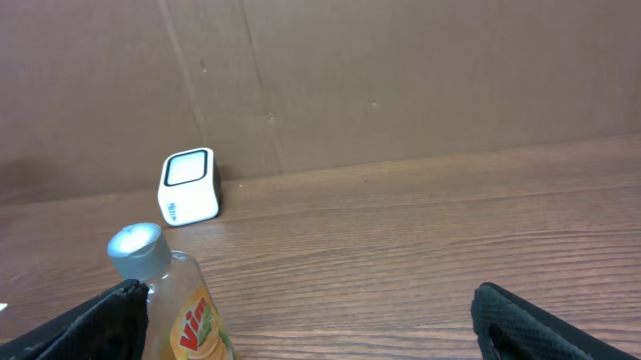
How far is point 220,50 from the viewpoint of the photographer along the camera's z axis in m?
0.57

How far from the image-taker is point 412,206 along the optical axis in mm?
465

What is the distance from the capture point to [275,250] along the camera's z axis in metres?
0.43

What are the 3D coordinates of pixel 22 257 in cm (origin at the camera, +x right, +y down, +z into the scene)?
(-48.8, 13.1, 53.2)

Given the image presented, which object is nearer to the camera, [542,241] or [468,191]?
[542,241]

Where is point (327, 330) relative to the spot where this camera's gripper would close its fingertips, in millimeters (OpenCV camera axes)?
(9, 107, 208)

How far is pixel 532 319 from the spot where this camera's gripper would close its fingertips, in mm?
53

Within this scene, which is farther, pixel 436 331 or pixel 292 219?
pixel 292 219

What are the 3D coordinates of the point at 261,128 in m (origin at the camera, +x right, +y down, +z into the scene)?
(-0.107, -0.096, 0.623)

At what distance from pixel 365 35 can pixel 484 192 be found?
30.9 cm

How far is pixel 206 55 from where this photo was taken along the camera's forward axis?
577 mm

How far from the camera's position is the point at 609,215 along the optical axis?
375mm

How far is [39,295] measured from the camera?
43.0cm

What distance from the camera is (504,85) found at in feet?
1.76

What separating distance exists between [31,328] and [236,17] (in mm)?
516

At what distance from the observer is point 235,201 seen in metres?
0.58

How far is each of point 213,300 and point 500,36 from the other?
22.07 inches

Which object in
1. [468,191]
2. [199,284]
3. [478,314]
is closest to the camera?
[478,314]

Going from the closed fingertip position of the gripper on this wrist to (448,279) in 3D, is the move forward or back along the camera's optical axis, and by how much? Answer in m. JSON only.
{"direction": "forward", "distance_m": 0.238}

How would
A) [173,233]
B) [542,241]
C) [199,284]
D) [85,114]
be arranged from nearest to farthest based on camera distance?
[199,284]
[542,241]
[173,233]
[85,114]

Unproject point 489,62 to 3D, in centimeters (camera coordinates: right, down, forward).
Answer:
(27.9, -18.9, 52.4)

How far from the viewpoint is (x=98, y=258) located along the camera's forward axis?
19.19 inches

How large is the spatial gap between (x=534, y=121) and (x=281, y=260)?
487 mm

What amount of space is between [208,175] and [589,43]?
63.3 cm

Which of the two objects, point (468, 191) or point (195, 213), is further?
point (195, 213)

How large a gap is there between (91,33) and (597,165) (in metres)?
0.87

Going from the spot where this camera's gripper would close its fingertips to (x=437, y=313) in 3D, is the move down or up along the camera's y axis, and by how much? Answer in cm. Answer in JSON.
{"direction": "down", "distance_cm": 9.0}
